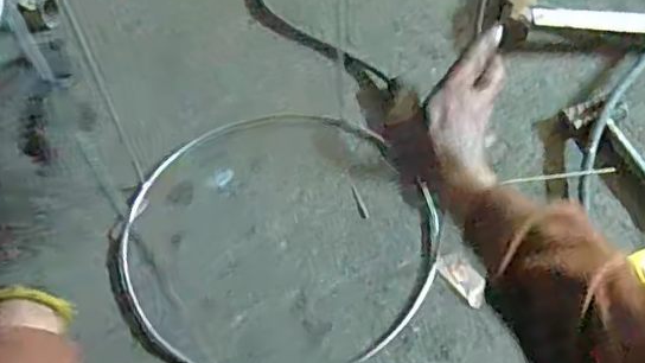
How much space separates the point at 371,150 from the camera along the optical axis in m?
1.03

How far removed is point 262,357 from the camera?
2.812ft

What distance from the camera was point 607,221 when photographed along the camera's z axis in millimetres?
941

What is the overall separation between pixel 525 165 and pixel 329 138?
11.62 inches

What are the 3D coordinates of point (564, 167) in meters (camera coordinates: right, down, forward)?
(0.353, -0.020, 0.983)

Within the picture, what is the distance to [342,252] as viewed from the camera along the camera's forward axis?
3.097 ft

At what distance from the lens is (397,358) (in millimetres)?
855

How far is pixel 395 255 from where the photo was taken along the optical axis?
927 millimetres

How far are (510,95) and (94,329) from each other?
68.3 centimetres

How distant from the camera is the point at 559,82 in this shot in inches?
43.26

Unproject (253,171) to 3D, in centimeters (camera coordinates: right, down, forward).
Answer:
(-9.9, -1.5, 102.8)

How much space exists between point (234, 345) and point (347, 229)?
8.51 inches

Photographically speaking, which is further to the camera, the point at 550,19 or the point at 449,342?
the point at 550,19

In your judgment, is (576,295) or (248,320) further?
(248,320)

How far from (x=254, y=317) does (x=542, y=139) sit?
1.624 feet

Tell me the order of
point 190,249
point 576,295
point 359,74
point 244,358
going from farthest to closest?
1. point 359,74
2. point 190,249
3. point 244,358
4. point 576,295

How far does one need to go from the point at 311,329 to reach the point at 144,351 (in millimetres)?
199

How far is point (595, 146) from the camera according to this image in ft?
3.24

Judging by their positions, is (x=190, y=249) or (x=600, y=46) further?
(x=600, y=46)

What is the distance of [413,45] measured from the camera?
116.6 centimetres

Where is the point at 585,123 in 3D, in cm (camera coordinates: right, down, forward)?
(39.7, -8.7, 101.4)

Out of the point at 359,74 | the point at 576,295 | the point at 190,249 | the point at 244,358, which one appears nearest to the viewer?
the point at 576,295

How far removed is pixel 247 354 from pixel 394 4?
675mm
